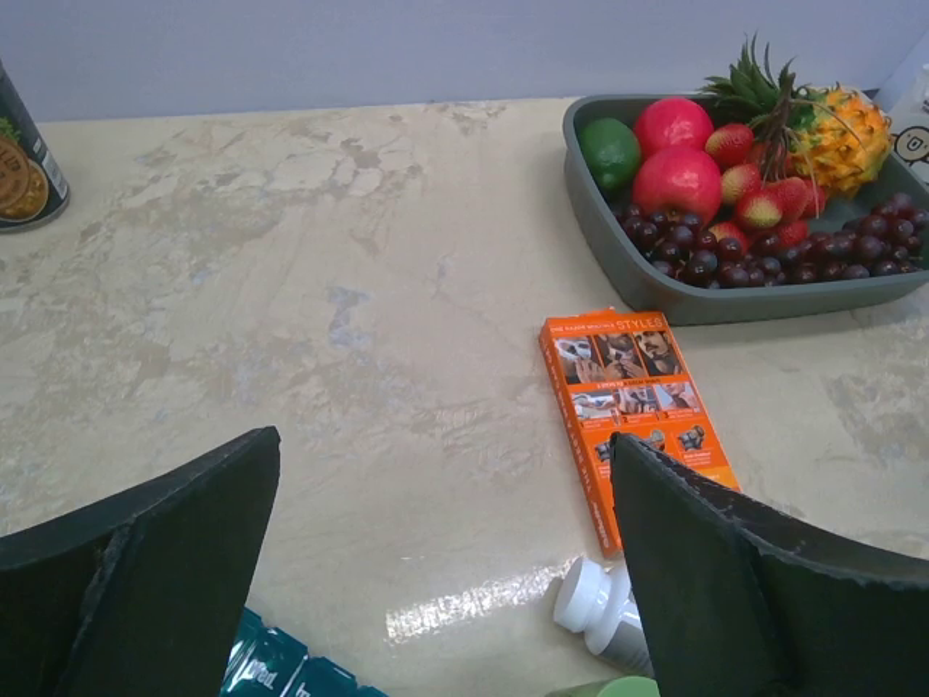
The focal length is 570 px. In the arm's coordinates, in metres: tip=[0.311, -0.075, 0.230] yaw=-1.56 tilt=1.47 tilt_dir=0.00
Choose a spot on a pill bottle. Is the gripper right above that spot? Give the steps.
Pill bottle: at (595, 603)
Going straight down, the gripper lands at: (411, 618)
Offset right in the image ≈ 0.096 m
Offset up in the image ≈ 0.002 m
Image right, in the arm's axes = (cos(yaw), sin(yaw)) = (cos(-1.56), sin(-1.56)) = (0.011, -1.000)
Image up, in the arm's axes = (-sin(yaw), cos(yaw)) = (1.000, 0.011)
Move = offset right × image right + offset up × image up = 0.096 × (0.011, -1.000) + 0.002 × (1.000, 0.011) = (0.003, -0.096) m
New position = tip + move = (0.311, -0.075) + (0.003, -0.096) = (0.314, -0.171) m
Distance to move = √(0.003² + (-0.096)²) = 0.096 m
Lined up (within 0.02 m)? 0.096 ≥ 0.02, so no
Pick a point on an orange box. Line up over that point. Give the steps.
Orange box: at (617, 371)
Going straight down, the gripper lands at: (411, 618)
Offset right in the image ≈ 0.138 m
Offset up in the image ≈ 0.164 m
Image right, in the arm's axes = (cos(yaw), sin(yaw)) = (cos(-1.56), sin(-1.56)) = (0.011, -1.000)
Image up, in the arm's axes = (-sin(yaw), cos(yaw)) = (1.000, 0.011)
Move = offset right × image right + offset up × image up = 0.138 × (0.011, -1.000) + 0.164 × (1.000, 0.011) = (0.166, -0.136) m
New position = tip + move = (0.311, -0.075) + (0.166, -0.136) = (0.477, -0.211) m
Distance to move = √(0.166² + (-0.136)²) = 0.215 m
Lined up already (within 0.02 m)? 0.215 ≥ 0.02, so no
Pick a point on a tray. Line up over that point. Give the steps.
Tray: at (646, 289)
Going straight down, the gripper lands at: (411, 618)
Offset right in the image ≈ 0.165 m
Offset up in the image ≈ 0.229 m
Image right, in the arm's axes = (cos(yaw), sin(yaw)) = (cos(-1.56), sin(-1.56)) = (0.011, -1.000)
Image up, in the arm's axes = (-sin(yaw), cos(yaw)) = (1.000, 0.011)
Move = offset right × image right + offset up × image up = 0.165 × (0.011, -1.000) + 0.229 × (1.000, 0.011) = (0.231, -0.162) m
New position = tip + move = (0.311, -0.075) + (0.231, -0.162) = (0.542, -0.237) m
Distance to move = √(0.231² + (-0.162)²) = 0.282 m
Lined up already (within 0.02 m)? 0.282 ≥ 0.02, so no
